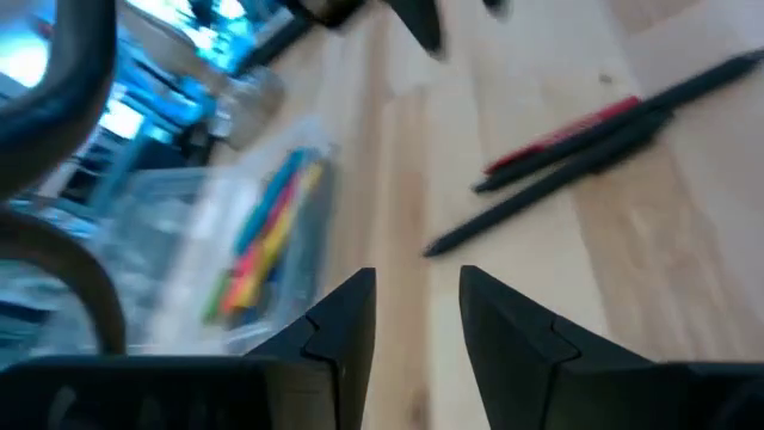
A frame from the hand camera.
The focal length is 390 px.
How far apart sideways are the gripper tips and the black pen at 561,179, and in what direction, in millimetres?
right: 81
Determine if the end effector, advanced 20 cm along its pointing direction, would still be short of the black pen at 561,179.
no
